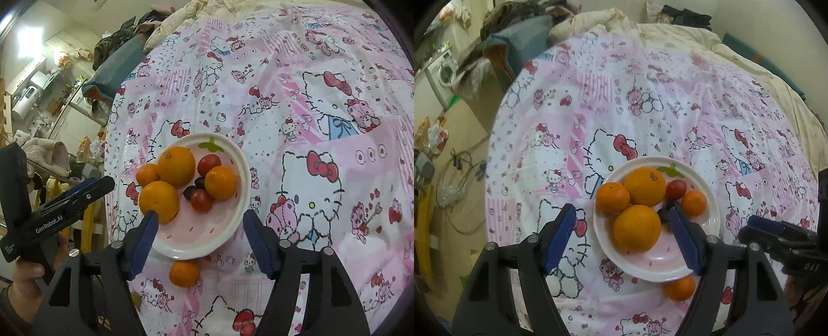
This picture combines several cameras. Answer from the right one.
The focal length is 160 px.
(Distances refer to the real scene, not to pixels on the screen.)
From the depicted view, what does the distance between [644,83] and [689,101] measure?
133 millimetres

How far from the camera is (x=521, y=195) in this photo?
214 mm

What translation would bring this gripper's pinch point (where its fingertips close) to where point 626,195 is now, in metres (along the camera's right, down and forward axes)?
(0.007, 0.005, 0.078)

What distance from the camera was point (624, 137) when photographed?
0.301 meters

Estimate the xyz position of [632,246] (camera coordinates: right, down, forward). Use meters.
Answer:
(0.012, 0.097, 0.176)

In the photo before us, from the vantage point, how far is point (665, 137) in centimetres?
30.1

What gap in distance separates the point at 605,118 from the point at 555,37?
1.702 feet

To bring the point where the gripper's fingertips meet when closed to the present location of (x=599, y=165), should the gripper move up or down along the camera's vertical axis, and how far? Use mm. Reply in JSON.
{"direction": "up", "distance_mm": 34}

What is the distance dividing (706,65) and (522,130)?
0.626 metres

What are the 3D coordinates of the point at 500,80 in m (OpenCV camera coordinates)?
(-0.295, -0.208, 0.260)

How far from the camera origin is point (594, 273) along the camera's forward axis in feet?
0.589

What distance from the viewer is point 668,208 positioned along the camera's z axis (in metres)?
0.237

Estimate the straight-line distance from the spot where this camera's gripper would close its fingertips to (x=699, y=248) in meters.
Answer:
0.076

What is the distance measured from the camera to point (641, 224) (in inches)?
7.07

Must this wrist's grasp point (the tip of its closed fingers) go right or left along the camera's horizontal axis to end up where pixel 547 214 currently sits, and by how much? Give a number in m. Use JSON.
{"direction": "left", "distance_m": 0.102}

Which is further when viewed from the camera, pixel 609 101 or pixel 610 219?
pixel 609 101

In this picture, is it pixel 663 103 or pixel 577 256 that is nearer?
pixel 577 256

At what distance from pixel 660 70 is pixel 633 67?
0.117m

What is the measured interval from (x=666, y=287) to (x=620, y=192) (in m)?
0.156

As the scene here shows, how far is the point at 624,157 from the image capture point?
28.1 cm

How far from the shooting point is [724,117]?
363mm

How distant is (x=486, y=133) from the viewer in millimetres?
626

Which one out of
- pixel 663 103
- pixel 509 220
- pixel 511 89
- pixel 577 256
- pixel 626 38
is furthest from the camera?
pixel 626 38

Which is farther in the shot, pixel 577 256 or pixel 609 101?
pixel 609 101

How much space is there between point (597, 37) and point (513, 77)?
388mm

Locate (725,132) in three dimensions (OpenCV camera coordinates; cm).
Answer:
(26.2, -8.5, 33.8)

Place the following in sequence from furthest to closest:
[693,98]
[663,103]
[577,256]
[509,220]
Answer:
[693,98] → [663,103] → [509,220] → [577,256]
